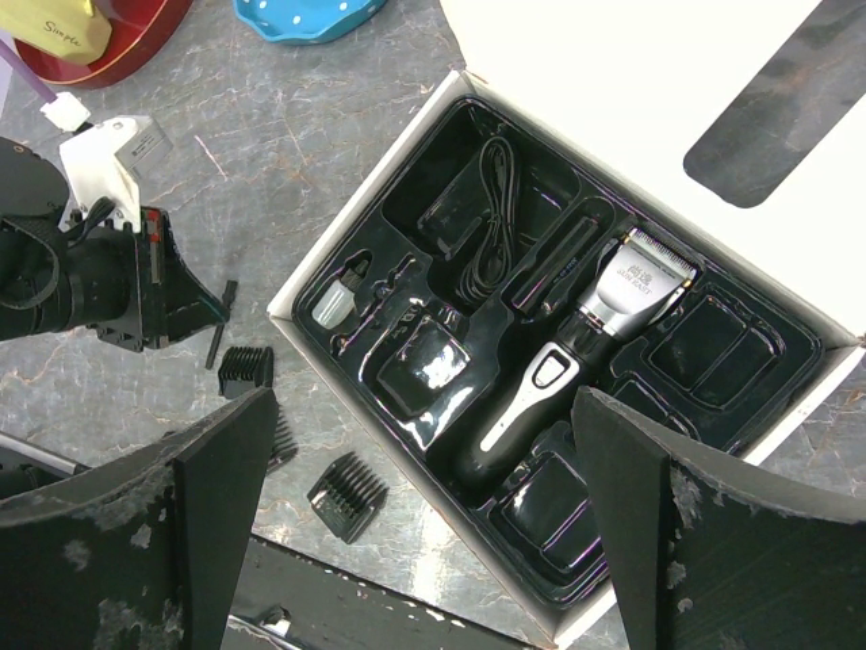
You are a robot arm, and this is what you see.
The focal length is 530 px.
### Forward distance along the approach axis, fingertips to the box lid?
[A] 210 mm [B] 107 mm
A

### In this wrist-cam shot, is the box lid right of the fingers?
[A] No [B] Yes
B

